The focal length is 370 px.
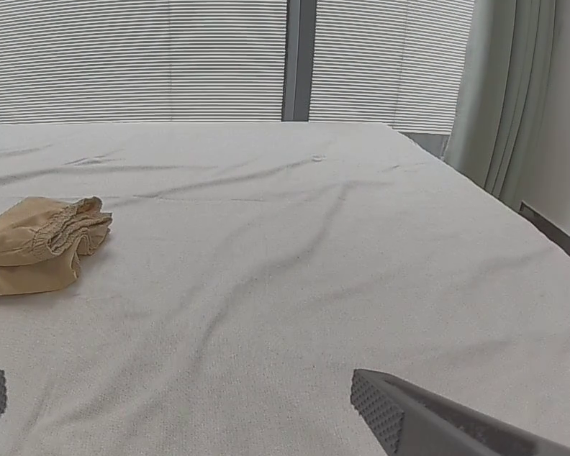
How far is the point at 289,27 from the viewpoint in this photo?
1.331 meters

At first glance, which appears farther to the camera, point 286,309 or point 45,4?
point 45,4

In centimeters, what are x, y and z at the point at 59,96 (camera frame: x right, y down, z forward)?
(-88.5, -52.7, 124.8)

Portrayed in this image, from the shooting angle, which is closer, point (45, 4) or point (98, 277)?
point (98, 277)

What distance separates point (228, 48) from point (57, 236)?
1150 millimetres

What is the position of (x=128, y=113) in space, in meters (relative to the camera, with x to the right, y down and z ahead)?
(-0.613, -0.460, 1.355)

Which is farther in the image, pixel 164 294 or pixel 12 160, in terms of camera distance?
pixel 12 160

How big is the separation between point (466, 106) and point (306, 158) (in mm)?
849

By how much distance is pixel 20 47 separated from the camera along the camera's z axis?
1115mm

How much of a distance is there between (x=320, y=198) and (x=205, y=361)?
490 mm

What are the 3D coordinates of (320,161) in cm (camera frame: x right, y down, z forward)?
(9.9, -17.7, 102.1)

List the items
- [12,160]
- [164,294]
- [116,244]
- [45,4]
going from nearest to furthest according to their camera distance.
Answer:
[164,294], [116,244], [12,160], [45,4]

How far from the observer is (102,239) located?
554 mm

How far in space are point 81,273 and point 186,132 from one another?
30.24 inches

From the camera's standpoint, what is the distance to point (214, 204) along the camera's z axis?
0.737 m

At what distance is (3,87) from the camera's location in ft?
3.805

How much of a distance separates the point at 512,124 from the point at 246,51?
1131 mm

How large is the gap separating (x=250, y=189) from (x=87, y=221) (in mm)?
388

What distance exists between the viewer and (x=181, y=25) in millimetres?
1261

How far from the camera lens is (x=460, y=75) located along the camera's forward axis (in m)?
1.483

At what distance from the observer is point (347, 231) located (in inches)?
27.54

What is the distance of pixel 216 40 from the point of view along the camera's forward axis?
132.6 centimetres

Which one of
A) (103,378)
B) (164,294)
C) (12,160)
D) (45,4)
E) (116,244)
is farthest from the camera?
(45,4)
